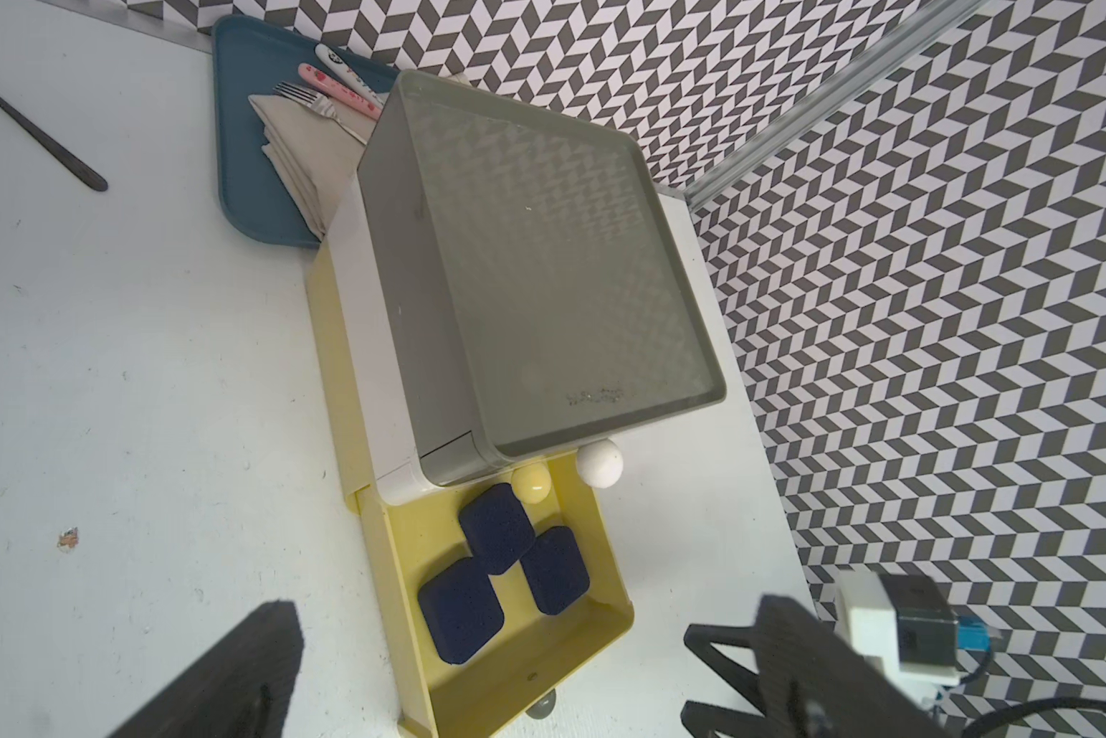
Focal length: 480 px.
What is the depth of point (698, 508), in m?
0.620
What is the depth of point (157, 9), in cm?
41.5
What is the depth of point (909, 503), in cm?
67.3
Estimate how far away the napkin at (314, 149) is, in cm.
46.2
